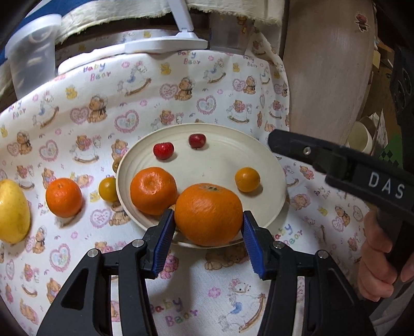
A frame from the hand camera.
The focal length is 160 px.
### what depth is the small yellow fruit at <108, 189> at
Estimated at 14.8 cm.

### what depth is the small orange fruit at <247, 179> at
Estimated at 16.8 cm.

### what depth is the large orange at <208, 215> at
Estimated at 9.7 cm.

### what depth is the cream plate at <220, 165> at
Estimated at 21.2 cm.

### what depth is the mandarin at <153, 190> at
Estimated at 13.2 cm.

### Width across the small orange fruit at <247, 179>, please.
I'd estimate 2.9 cm.

